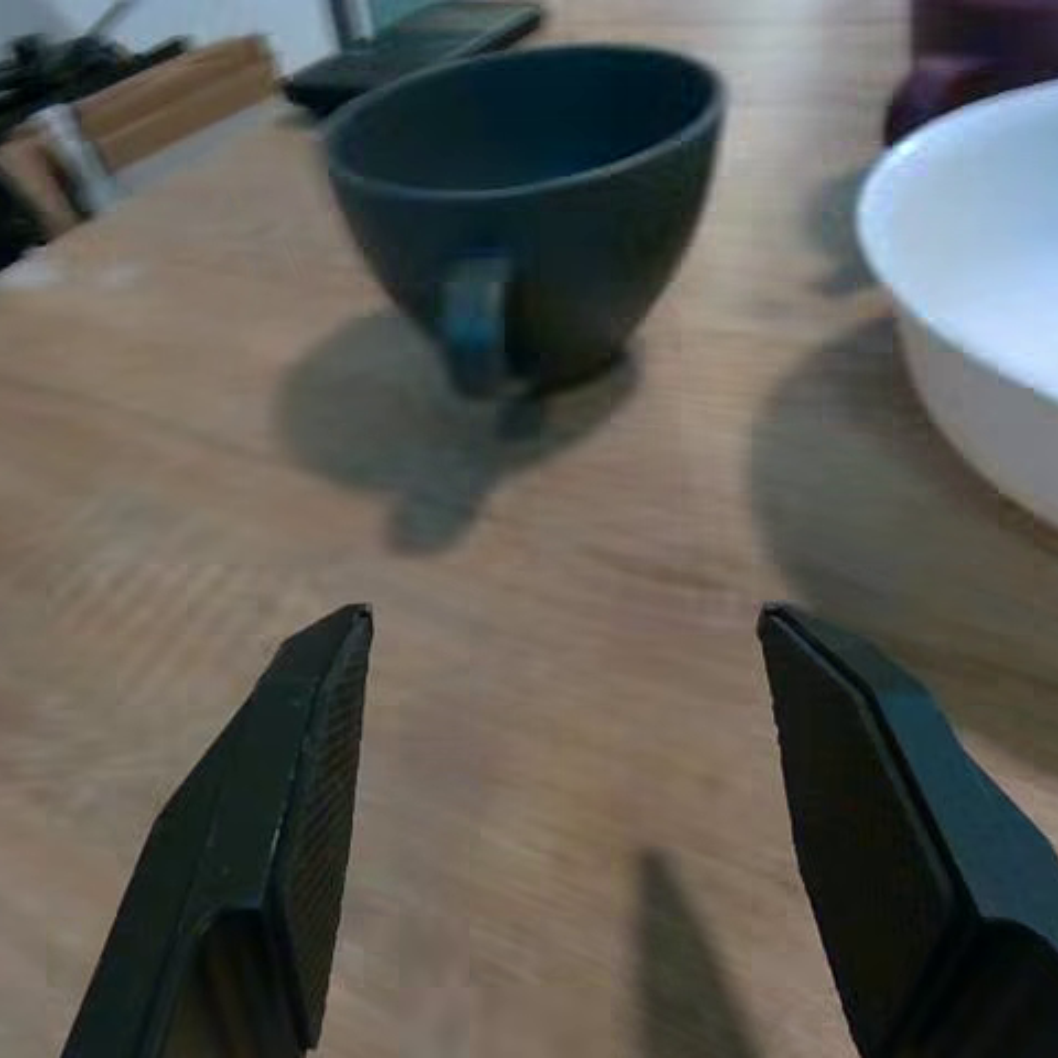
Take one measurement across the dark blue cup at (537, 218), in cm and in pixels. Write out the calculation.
True size ≈ 7.5 cm
Edges: (367, 259), (708, 179)
Size in pixels = √((708 − 367)² + (259 − 179)²) = 350 px
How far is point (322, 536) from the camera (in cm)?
18.7
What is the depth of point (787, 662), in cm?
9.9
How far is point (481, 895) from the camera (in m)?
0.125
